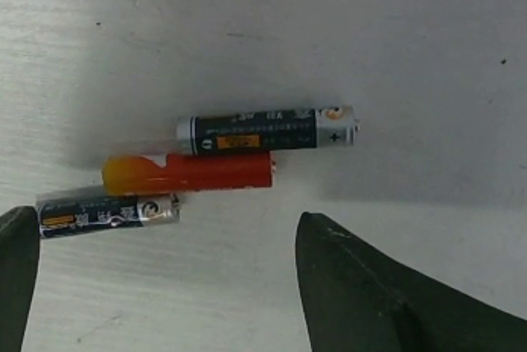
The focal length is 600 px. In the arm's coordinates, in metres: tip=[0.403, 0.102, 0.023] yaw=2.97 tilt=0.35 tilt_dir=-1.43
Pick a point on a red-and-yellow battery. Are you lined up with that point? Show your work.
Red-and-yellow battery: at (127, 174)
Spot straight below the gripper: (169, 200)
Offset right in the image ~ -0.011 m
Offset up in the image ~ 0.007 m
Image right, in the arm's axes = (cos(yaw), sin(yaw)) = (cos(2.97), sin(2.97)) = (-0.985, 0.171)
Image up, in the arm's axes = (-sin(yaw), cos(yaw)) = (-0.171, -0.985)
Move = offset right * image right + offset up * image up = -0.011 * (-0.985, 0.171) + 0.007 * (-0.171, -0.985) = (0.010, -0.009) m
New position = tip + move = (0.403, 0.102) + (0.010, -0.009) = (0.413, 0.093) m
Distance to move = sqrt(0.010**2 + (-0.009)**2) = 0.013 m
Lined up (within 0.02 m)? 0.013 < 0.02, so yes
